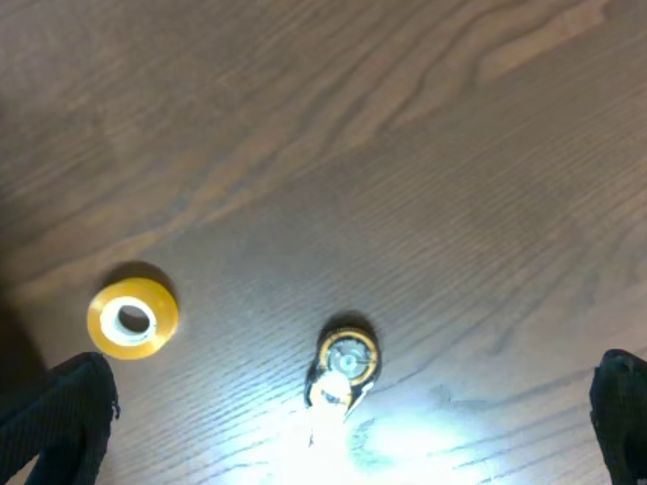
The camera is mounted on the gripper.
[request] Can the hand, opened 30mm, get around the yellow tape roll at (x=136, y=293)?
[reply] no
